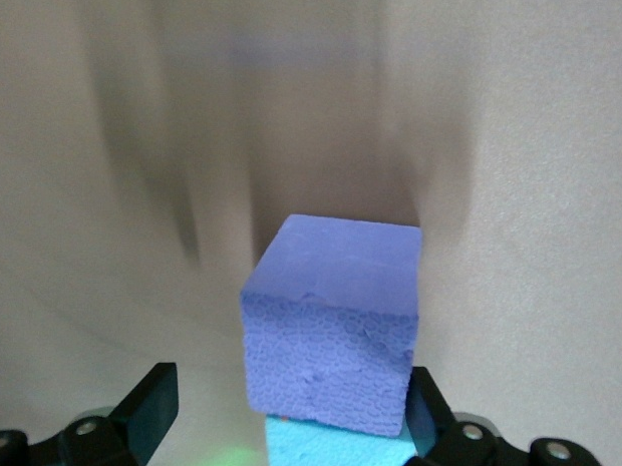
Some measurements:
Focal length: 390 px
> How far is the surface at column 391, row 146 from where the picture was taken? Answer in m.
0.153 meters.
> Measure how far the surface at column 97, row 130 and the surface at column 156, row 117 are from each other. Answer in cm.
My estimate is 3.4 centimeters.
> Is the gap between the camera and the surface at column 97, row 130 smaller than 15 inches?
yes
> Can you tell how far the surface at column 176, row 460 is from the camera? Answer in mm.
302 millimeters or so.
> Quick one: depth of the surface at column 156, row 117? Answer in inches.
6.8 inches, roughly.
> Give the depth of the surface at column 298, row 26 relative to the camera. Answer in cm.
Roughly 14.2 centimeters.
